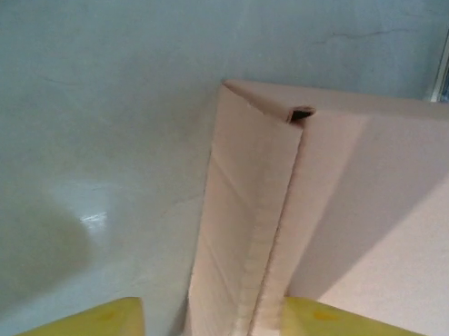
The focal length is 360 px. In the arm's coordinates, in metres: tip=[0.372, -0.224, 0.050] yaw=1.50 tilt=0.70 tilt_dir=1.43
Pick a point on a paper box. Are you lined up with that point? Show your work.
Paper box: pixel (378, 208)
Going straight down, the gripper lands at: (151, 259)
Offset right in the image: about 0.036 m
Offset up in the image: about 0.029 m
Image right, in the arm's axes = (cos(yaw), sin(yaw)) = (cos(1.50), sin(1.50)) = (0.071, 0.997)
Image up, in the arm's axes = (-sin(yaw), cos(yaw)) = (-0.997, 0.071)
Move = offset right * image right + offset up * image up = 0.036 * (0.071, 0.997) + 0.029 * (-0.997, 0.071) = (-0.026, 0.038) m
Target = tip + move = (0.372, -0.224) + (-0.026, 0.038) = (0.346, -0.186) m
Distance to move = sqrt((-0.026)^2 + 0.038^2) = 0.046 m
Lined up (within 0.02 m)? 0.046 >= 0.02, so no
